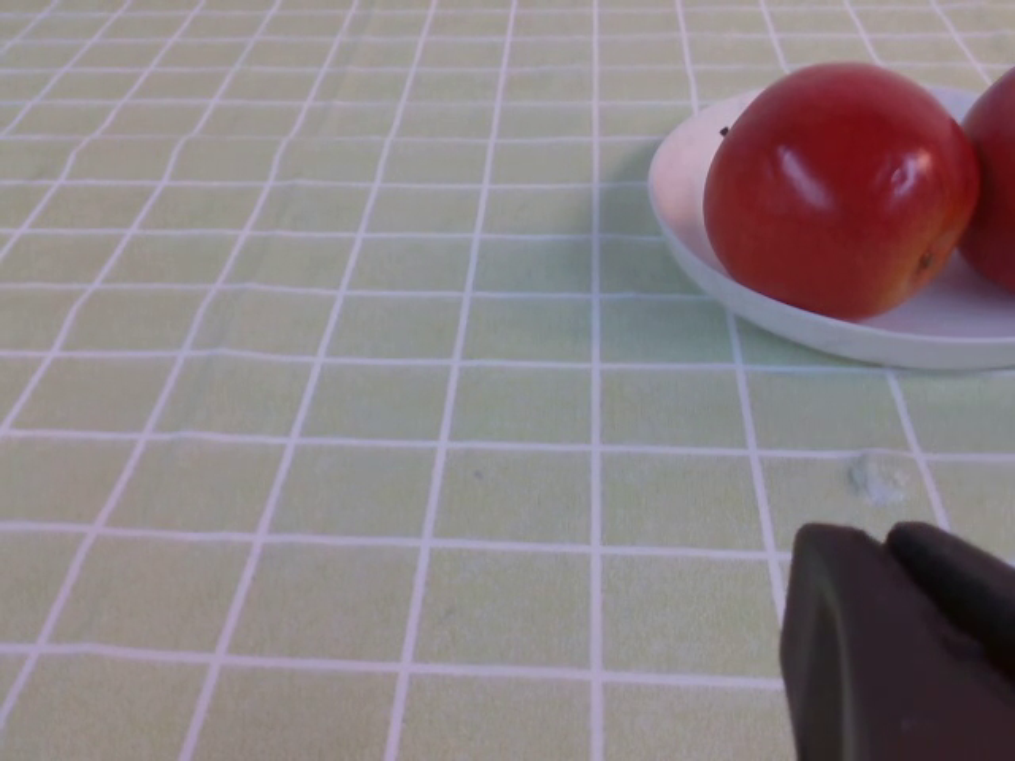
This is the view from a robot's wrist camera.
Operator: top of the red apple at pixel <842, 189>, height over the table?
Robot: about 7.9 cm
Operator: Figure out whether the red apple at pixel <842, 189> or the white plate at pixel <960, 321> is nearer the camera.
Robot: the red apple
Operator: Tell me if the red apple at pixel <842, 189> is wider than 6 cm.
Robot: yes
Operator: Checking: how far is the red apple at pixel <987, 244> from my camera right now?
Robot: about 31.7 cm
